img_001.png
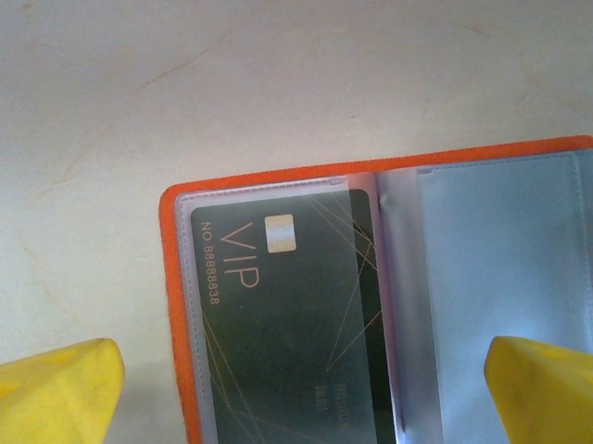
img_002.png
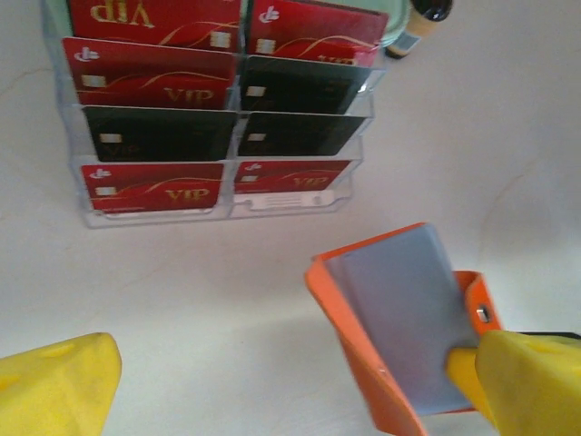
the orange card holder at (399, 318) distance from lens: 7.5 in
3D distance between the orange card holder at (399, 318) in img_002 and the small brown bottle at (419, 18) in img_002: 10.5 in
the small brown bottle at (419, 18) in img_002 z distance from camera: 12.4 in
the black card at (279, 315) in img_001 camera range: 4.7 in
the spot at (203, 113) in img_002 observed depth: 8.4 in
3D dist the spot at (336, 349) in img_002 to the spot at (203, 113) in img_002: 8.3 in
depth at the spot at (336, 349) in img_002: 11.6 in
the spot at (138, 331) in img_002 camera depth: 9.7 in
